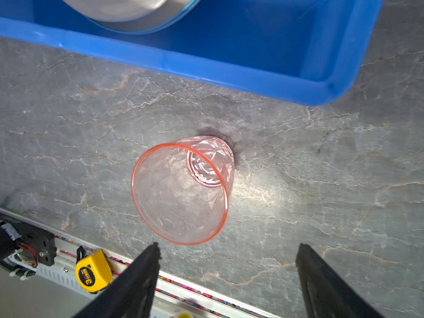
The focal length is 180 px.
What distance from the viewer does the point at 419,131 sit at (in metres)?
0.154

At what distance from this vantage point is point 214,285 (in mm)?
287

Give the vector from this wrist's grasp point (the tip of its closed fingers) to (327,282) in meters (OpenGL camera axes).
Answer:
(0.036, 0.003, 0.030)

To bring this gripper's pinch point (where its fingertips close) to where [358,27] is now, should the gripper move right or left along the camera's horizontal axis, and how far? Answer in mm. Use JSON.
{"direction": "right", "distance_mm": 62}

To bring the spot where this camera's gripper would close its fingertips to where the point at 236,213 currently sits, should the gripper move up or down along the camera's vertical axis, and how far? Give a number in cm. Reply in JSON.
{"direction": "down", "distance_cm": 2.1}

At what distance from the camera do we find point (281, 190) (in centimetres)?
21.2

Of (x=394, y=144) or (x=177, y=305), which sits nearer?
(x=394, y=144)

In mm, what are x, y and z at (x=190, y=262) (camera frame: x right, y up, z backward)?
(-31, -152, -288)

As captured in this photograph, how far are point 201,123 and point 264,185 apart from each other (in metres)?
0.107

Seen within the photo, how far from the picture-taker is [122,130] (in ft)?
0.844

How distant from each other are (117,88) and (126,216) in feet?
0.605

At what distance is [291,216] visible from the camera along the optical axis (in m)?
0.217

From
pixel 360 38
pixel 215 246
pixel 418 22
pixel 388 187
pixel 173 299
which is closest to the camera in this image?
pixel 360 38

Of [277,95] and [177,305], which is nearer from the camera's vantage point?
[277,95]

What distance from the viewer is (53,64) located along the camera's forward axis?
262 mm

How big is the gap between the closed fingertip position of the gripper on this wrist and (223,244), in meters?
0.178

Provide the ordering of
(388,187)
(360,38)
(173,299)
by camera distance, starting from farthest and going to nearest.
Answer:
1. (173,299)
2. (388,187)
3. (360,38)

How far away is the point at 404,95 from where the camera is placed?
150 mm

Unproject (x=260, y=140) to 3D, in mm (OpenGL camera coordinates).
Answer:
(58, 20, -204)

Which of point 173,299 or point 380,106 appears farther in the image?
point 173,299

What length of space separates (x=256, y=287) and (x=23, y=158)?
0.430 meters

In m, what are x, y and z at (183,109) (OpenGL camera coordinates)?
(-0.035, 0.058, -0.222)

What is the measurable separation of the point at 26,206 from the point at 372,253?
563 millimetres

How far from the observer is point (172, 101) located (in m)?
0.224

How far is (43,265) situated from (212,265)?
366mm

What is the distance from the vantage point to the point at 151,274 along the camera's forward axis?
0.090m

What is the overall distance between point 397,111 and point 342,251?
16.1 cm
